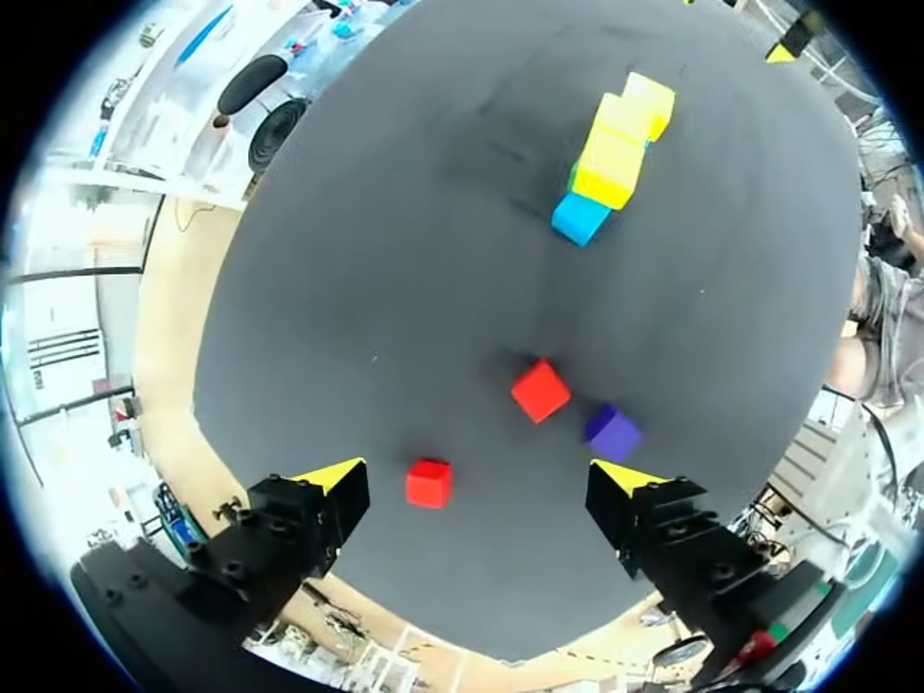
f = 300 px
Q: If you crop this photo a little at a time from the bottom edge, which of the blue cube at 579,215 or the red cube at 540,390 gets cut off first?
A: The red cube
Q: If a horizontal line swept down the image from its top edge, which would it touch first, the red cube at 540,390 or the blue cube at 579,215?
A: The blue cube
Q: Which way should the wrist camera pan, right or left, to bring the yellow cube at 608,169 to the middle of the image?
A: Right
